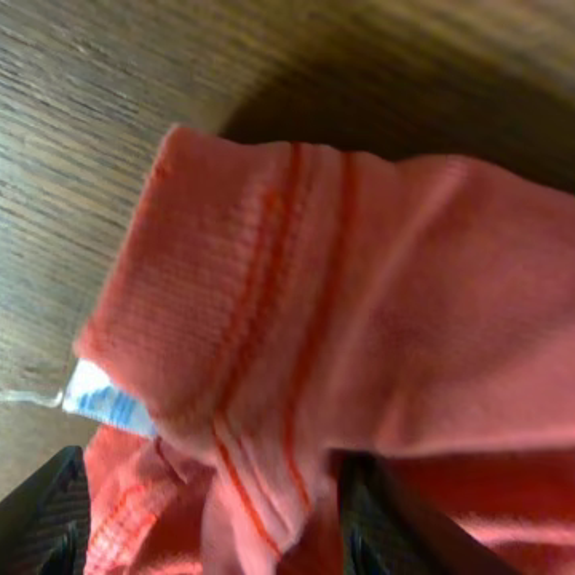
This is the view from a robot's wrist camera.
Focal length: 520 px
How much space is there between your fingertips and the fabric at (459, 321)?
(1) 9.7 centimeters
(2) 5.0 centimeters
2

